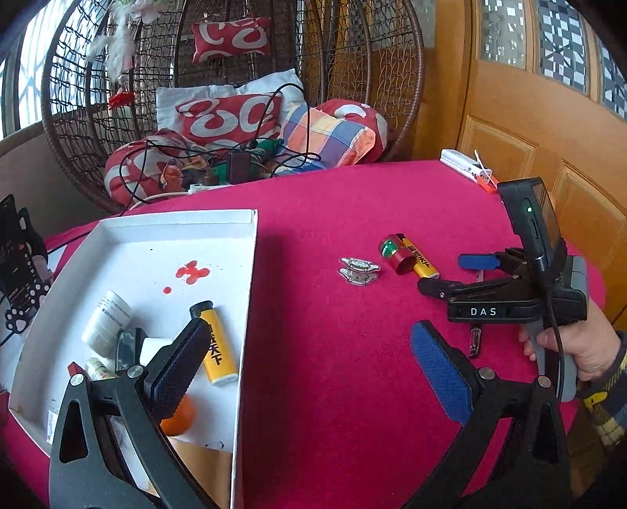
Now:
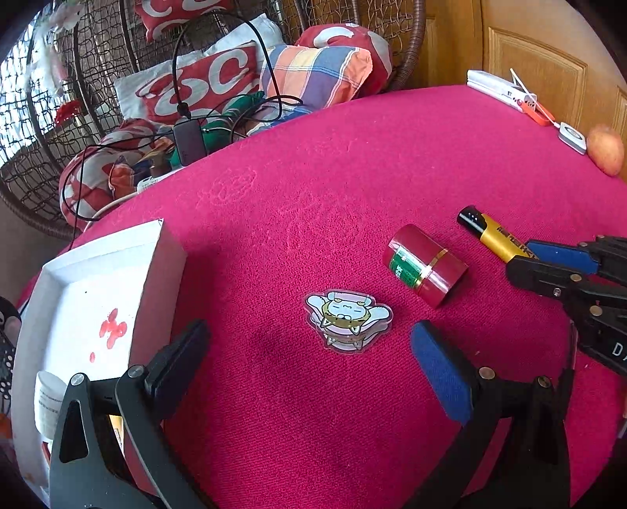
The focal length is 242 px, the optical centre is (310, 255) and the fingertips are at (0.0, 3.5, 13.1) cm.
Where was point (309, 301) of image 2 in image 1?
[342, 259]
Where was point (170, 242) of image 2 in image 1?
[258, 225]
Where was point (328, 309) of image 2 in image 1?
[351, 263]
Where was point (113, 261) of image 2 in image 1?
[193, 229]
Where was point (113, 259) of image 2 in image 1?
[193, 228]
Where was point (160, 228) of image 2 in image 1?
[258, 215]
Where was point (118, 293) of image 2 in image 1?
[197, 251]
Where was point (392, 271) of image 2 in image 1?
[380, 252]
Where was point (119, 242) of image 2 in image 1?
[205, 218]
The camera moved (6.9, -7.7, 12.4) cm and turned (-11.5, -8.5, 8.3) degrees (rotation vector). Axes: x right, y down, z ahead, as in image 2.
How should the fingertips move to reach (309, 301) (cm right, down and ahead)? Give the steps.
Same point in image 1: (342, 259)
Lens distortion: small
With the camera's turn undone = (342, 259) rotated by (11.5, 8.5, -8.3) degrees = (377, 202)
Shift in y = 202 - 301 = -99 px
Pixels from centre = 202 - 255 = -53 px
Depth = (focal length * move down - pixels from centre * move ahead) / shift = (242 * (-7.7) - (-53) * 12.4) / (-99) = (-1863.4 - (-657.2)) / (-99) = -1206.2 / (-99) = 12.2 cm
Right of the camera = (x - centre x) * depth / focal length = (309 - 310) * 12.2 / 242 = -0.1 cm
Down from the camera = (y - centre y) * depth / focal length = (301 - 255) * 12.2 / 242 = 2.3 cm
Offset = (right, down, depth) - fingertips = (-0.1, 2.3, 12.2) - (0.0, 3.5, 13.1) = (-0.1, -1.2, -0.9) cm
Would closing now pinch that exact spot? maybe
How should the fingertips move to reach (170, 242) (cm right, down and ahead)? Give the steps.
Same point in image 1: (258, 225)
Lens distortion: too large to triangulate
Depth by eye: about 15.0 cm
Right of the camera: about -9.9 cm
Down from the camera: about -1.0 cm
Offset = (right, down, depth) - fingertips = (-9.9, -1.0, 15.0) - (0.0, 3.5, 13.1) = (-9.9, -4.5, 1.9) cm
Would closing now pinch that exact spot? no
